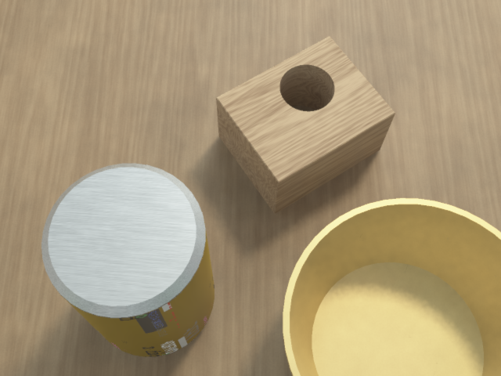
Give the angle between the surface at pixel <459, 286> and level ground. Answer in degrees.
61
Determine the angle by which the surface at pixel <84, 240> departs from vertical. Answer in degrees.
90
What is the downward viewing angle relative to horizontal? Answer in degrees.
66
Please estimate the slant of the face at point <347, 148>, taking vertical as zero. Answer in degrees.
0
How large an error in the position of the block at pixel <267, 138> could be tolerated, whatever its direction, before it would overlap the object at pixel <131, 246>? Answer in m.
0.05
